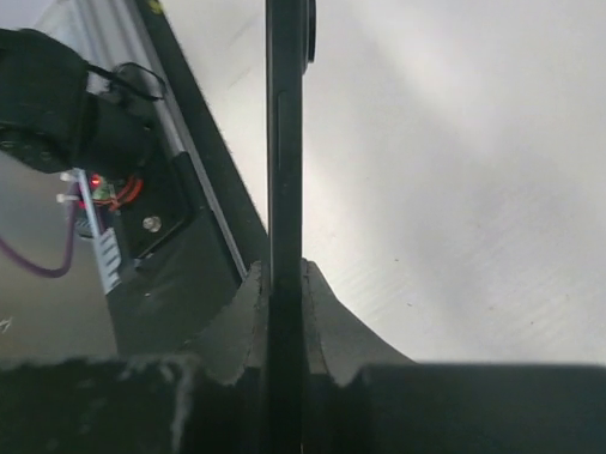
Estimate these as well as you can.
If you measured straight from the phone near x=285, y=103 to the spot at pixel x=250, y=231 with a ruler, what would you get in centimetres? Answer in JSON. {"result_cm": 25.1}
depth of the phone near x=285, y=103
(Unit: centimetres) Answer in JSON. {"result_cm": 9.8}
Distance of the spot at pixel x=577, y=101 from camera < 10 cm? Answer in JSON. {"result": false}
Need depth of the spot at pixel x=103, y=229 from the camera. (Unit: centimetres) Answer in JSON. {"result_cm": 43.1}
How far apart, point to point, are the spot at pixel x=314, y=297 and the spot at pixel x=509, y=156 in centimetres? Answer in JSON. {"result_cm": 19.7}
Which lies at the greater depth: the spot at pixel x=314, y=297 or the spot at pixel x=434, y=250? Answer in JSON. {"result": "spot at pixel x=434, y=250"}
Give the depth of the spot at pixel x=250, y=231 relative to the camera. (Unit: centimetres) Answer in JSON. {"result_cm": 34.5}
